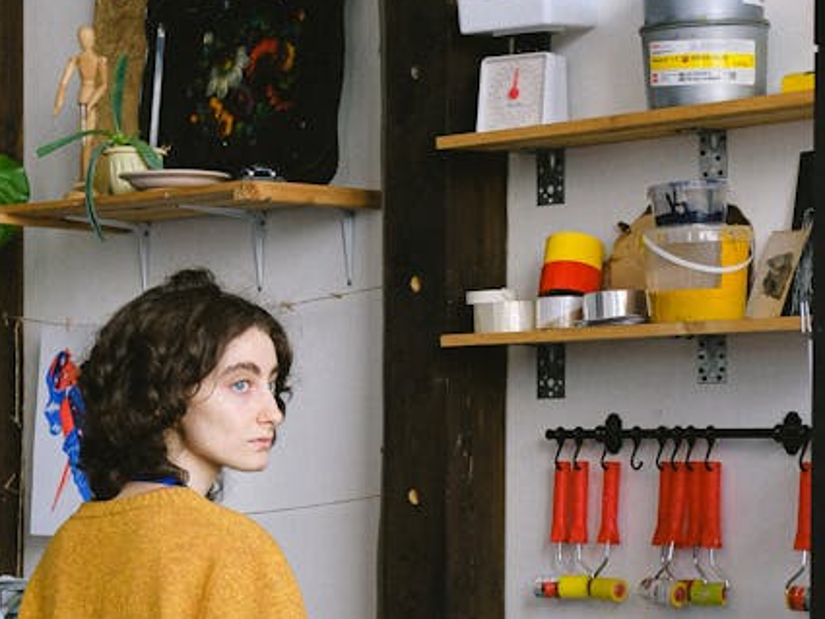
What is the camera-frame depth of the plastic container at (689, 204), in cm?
371.1
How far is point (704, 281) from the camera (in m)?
3.705
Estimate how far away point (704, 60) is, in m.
3.633
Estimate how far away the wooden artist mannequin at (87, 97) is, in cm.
484.0
